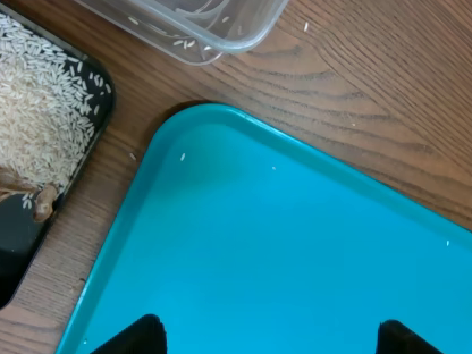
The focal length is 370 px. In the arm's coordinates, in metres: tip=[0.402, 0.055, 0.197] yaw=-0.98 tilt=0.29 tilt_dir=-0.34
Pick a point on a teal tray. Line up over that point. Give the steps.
Teal tray: pixel (267, 247)
Where the gripper would land: (210, 176)
Offset right in the image ≈ 0.045 m
Offset up in the image ≈ -0.063 m
Image right, in the arm's axes = (cos(yaw), sin(yaw)) = (cos(-0.98), sin(-0.98)) = (0.557, -0.830)
Image up, in the arm's axes = (-sin(yaw), cos(yaw)) = (0.830, 0.557)
Move = offset right · image right + offset up · image up = 0.045 · (0.557, -0.830) + (-0.063) · (0.830, 0.557) = (-0.027, -0.072) m
Target = tip + move = (0.402, 0.055) + (-0.027, -0.072) = (0.375, -0.017) m
Distance to move = √((-0.027)² + (-0.072)²) = 0.077 m
Lined up before the move (within 0.02 m)? 0.077 ≥ 0.02, so no
